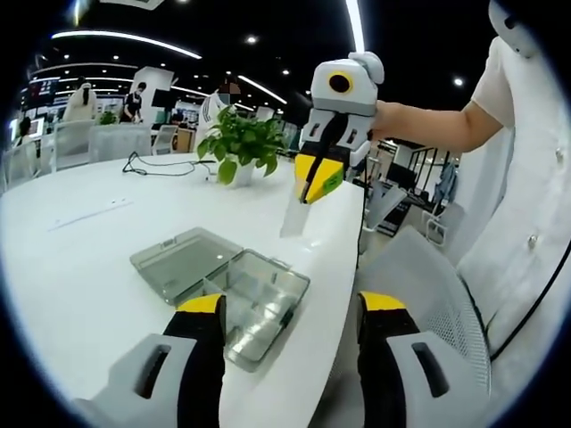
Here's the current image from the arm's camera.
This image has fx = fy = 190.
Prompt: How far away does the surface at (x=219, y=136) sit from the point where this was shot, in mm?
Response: Around 645 mm.

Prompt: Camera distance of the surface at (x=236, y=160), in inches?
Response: Approximately 25.5 in.

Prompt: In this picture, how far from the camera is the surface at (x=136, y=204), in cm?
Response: Around 37.8 cm.

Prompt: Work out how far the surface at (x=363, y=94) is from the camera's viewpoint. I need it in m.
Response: Around 0.165 m.

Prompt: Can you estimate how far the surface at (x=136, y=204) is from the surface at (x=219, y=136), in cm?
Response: Just about 40.5 cm.

